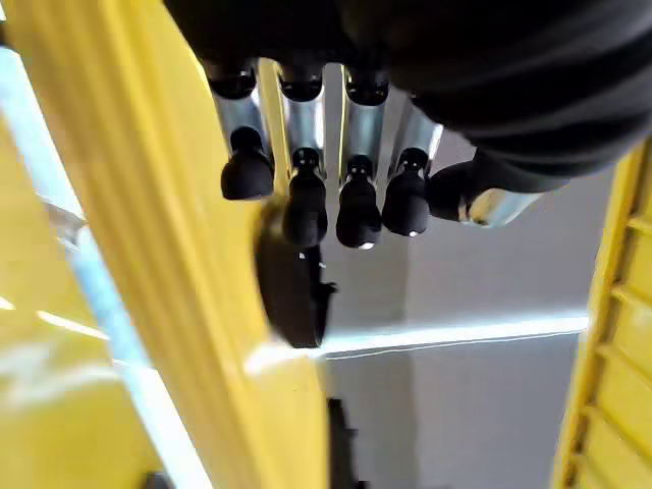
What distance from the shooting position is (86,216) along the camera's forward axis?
0.160m

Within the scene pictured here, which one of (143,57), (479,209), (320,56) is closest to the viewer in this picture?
(320,56)

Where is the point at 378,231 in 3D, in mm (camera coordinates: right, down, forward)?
(17, -12, 117)

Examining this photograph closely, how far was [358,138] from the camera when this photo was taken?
4.55 inches

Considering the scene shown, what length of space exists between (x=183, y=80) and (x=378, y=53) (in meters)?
0.164

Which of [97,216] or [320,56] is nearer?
[320,56]

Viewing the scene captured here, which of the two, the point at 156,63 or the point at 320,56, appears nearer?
the point at 320,56

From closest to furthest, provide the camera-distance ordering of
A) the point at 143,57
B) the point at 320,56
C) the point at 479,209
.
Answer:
the point at 320,56 → the point at 479,209 → the point at 143,57

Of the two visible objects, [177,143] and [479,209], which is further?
[177,143]

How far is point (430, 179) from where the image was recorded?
116 mm

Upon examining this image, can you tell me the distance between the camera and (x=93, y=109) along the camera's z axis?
0.136 m

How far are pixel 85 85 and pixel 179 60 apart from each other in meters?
0.053

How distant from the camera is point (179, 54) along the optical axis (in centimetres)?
16.8

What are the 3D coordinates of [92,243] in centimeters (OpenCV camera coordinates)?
(-12.8, -1.1, 16.9)

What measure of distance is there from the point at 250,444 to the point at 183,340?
93 mm

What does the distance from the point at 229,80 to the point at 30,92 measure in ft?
0.347

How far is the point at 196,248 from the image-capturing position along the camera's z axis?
17.9cm

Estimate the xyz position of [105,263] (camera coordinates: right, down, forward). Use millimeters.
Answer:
(-125, -1, 174)

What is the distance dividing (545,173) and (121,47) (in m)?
0.174

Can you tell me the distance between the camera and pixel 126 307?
0.183 metres

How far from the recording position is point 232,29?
0.225 feet

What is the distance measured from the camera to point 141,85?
148 millimetres

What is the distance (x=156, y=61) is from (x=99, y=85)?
3.1cm
